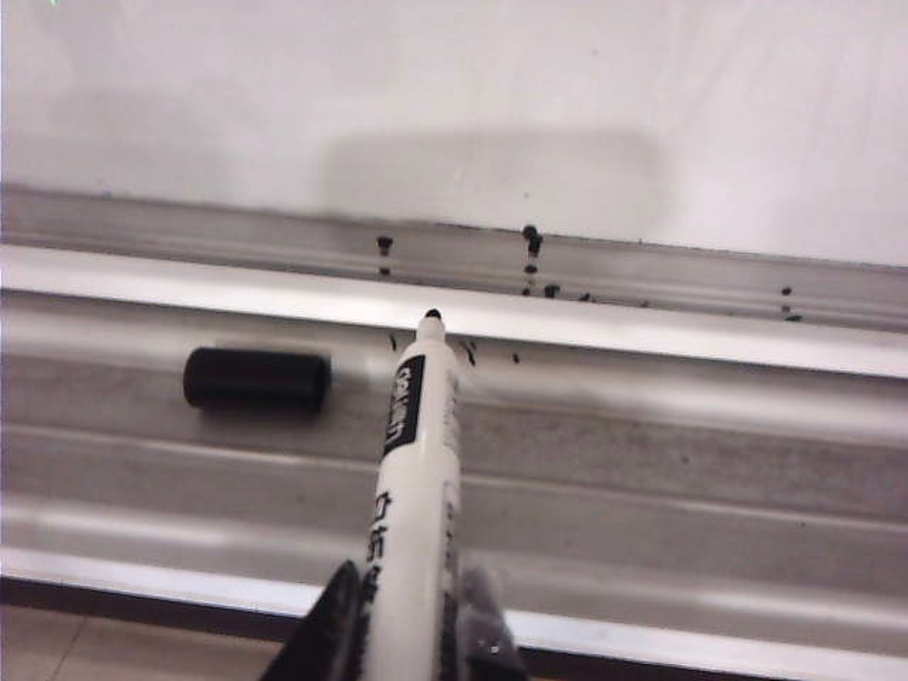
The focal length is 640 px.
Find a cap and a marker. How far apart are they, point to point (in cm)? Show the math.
Cap: pixel (257, 380), depth ≈ 15.9 cm
Marker: pixel (414, 483), depth ≈ 10.9 cm
Difference across the image ≈ 4.5 cm
Depth difference = 15.9 − 10.9 = 5.0 cm
Total distance = √(difference across the image² + depth difference²) = √(4.5² + 5.0²) = 6.7 cm
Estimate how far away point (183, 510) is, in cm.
13.7
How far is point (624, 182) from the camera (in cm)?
14.6
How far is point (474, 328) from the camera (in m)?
0.17
